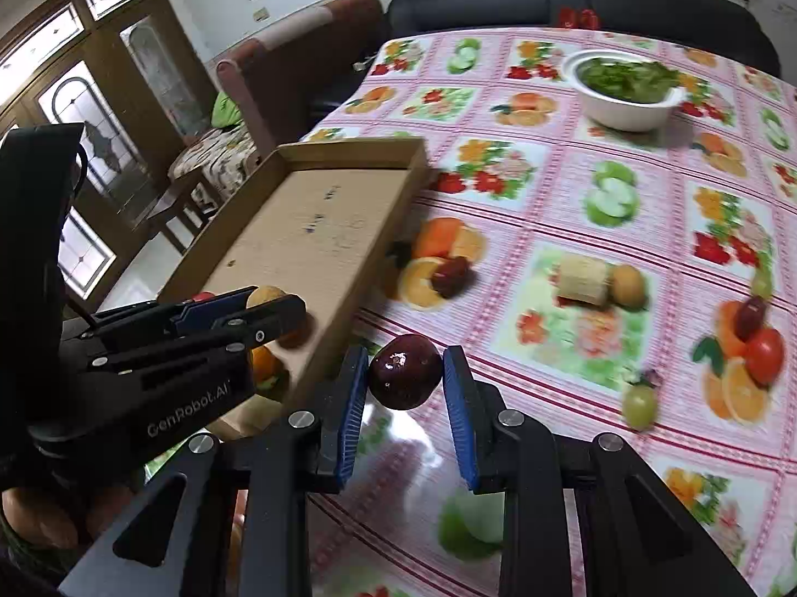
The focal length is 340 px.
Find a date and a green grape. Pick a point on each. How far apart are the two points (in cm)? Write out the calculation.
Date: pixel (452, 275), depth ~ 22.5 cm
Green grape: pixel (637, 404), depth ~ 13.3 cm
Difference in the image plane ~ 11.0 cm
Depth difference = 22.5 - 13.3 = 9.2 cm
Straight-line distance = sqrt(difference in the image plane**2 + depth difference**2) = sqrt(11.0**2 + 9.2**2) = 14.3 cm
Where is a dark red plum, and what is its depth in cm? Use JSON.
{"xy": [405, 372], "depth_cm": 11.0}
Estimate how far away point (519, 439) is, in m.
0.068
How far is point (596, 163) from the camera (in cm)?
27.0
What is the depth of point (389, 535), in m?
0.140
